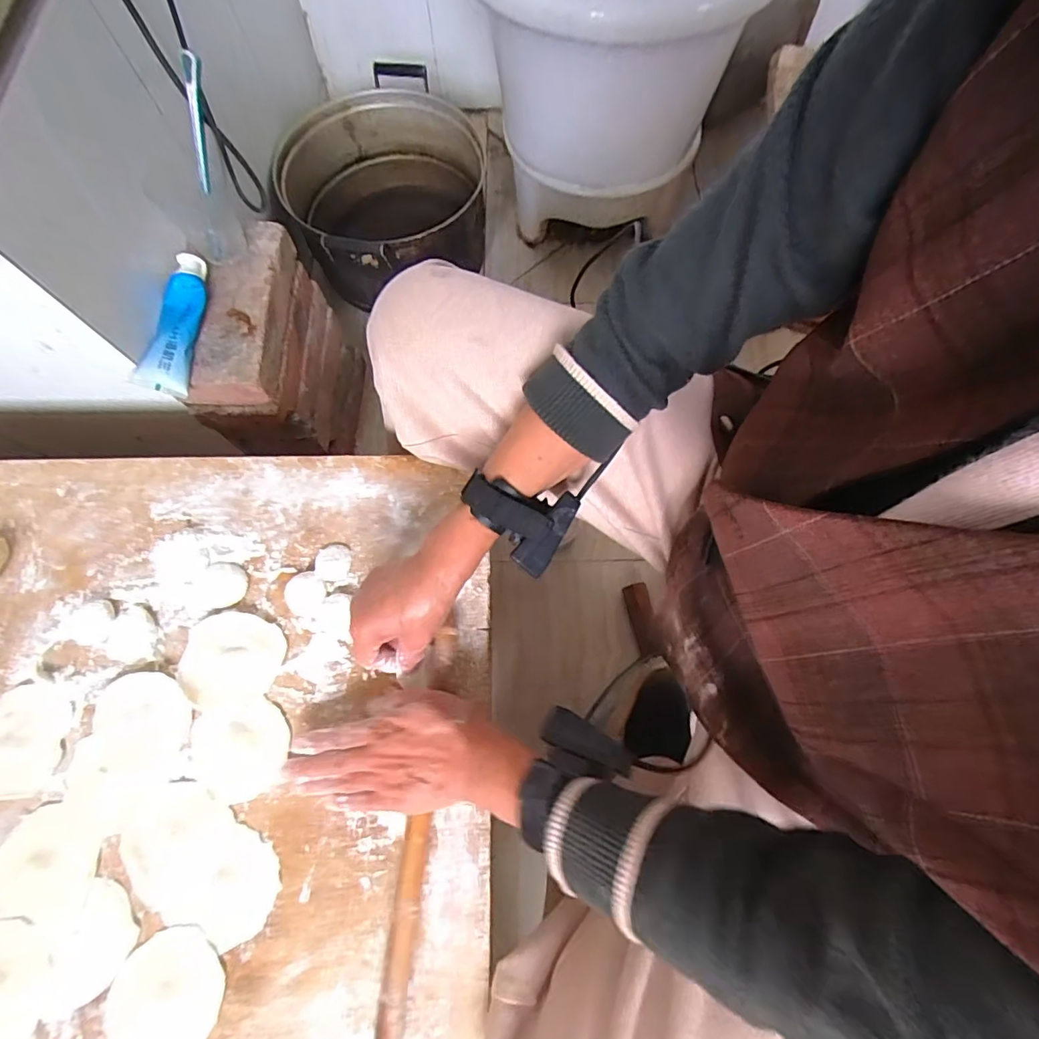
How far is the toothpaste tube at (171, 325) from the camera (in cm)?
57.5
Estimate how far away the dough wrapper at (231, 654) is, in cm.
45.7
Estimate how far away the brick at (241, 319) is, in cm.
62.7
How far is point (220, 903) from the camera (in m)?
0.403
